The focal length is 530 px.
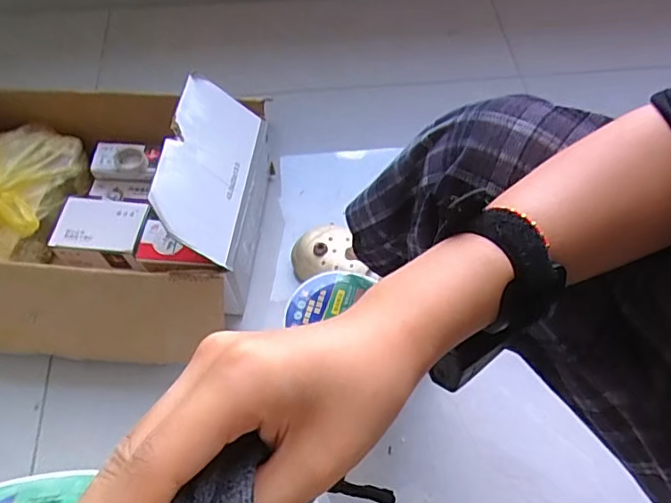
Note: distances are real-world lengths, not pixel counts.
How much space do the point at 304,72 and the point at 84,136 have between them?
62.0cm

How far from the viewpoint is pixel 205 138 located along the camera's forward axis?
66.9 cm

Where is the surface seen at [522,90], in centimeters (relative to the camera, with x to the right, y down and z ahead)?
(37.4, -32.2, 104.3)

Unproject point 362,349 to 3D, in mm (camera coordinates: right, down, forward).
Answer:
(10, 35, 189)

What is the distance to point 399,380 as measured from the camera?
19.5cm

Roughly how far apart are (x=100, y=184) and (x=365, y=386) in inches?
30.34

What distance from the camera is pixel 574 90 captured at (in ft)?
3.351

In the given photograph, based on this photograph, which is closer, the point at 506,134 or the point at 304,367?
the point at 304,367

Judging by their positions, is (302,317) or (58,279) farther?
(58,279)

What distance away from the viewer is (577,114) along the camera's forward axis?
12.69 inches

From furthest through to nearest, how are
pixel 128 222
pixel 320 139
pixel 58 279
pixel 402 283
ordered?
pixel 320 139, pixel 128 222, pixel 58 279, pixel 402 283

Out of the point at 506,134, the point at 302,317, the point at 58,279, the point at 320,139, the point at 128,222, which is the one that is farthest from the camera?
the point at 320,139

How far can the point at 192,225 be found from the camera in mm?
620

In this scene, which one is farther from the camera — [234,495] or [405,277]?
[405,277]

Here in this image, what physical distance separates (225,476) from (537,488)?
599 mm

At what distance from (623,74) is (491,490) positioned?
2.662 ft

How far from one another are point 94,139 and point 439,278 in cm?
80.8

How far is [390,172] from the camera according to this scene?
45.3 cm

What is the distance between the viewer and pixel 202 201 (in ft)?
2.107

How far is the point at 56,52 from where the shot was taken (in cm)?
131.0

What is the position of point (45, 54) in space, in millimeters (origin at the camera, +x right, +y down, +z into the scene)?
(-702, -478, 1314)

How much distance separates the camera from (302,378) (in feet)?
0.556

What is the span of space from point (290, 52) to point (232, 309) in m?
0.760
